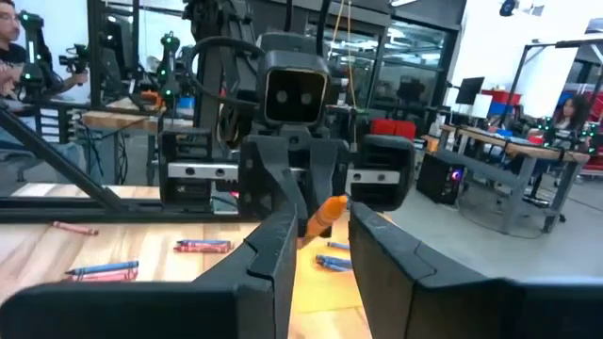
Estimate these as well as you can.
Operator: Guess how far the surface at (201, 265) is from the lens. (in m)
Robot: 0.49 meters
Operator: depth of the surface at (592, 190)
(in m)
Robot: 4.61 meters
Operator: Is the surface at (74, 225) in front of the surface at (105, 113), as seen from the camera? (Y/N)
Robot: Y
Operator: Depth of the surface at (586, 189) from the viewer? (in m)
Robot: 4.63 meters
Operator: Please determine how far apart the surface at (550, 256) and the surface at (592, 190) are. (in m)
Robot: 3.14 meters
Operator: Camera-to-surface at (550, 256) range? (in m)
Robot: 2.55 meters
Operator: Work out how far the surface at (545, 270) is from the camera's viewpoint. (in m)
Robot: 2.31 meters
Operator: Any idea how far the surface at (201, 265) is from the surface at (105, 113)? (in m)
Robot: 1.46 meters
